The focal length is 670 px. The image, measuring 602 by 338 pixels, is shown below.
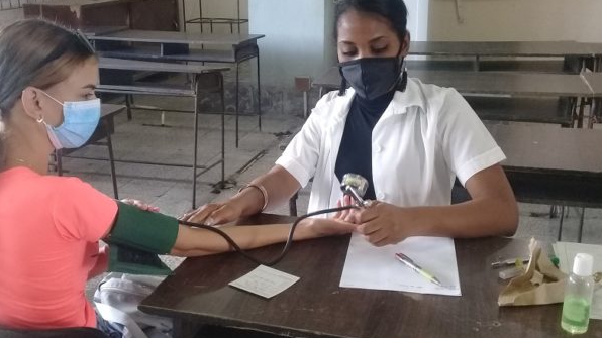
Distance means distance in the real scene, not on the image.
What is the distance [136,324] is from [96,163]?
10.8 feet

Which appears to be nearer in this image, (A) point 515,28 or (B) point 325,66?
(B) point 325,66

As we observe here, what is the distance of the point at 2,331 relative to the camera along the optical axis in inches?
39.4

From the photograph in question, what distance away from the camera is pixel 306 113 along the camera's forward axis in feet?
10.9

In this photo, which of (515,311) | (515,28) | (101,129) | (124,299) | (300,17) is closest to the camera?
(515,311)

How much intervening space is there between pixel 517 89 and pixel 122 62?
7.31ft

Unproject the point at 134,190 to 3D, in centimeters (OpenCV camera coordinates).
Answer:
(-97, 12, 387)

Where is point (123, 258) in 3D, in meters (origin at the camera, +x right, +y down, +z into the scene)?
(-0.32, 0.16, 1.19)

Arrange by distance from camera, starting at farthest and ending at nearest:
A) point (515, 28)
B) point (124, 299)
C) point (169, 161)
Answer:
point (515, 28), point (169, 161), point (124, 299)

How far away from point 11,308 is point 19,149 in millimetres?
269

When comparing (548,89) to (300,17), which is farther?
(300,17)

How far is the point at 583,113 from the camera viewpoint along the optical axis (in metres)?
3.34

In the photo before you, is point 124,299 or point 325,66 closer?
point 124,299

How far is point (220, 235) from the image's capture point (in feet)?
4.23

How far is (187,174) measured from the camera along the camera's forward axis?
4136 millimetres

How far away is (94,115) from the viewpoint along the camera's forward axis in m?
1.27

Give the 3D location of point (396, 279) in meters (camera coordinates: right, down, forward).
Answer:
(0.17, 0.19, 1.17)

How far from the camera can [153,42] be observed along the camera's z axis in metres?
4.78

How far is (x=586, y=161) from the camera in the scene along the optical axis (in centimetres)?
211

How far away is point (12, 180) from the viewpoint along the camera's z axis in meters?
1.09

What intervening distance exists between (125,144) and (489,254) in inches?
153

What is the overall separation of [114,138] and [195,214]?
3.73 meters

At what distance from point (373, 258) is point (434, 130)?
0.40m
